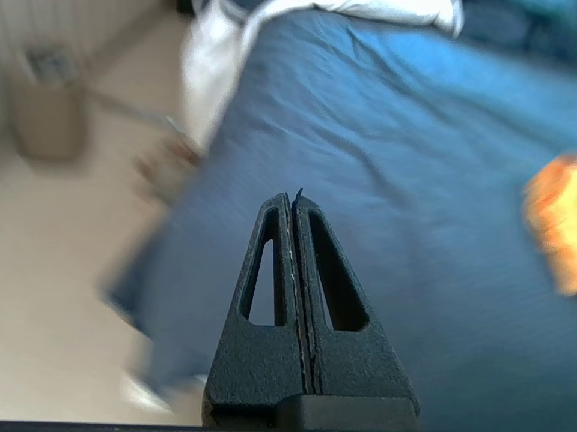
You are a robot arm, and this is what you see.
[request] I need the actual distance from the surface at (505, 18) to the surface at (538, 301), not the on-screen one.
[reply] 86.2 centimeters
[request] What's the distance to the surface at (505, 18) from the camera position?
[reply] 100.4 centimeters
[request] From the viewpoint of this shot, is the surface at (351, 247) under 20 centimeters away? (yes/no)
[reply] no
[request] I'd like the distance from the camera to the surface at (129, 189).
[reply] 109.8 centimeters
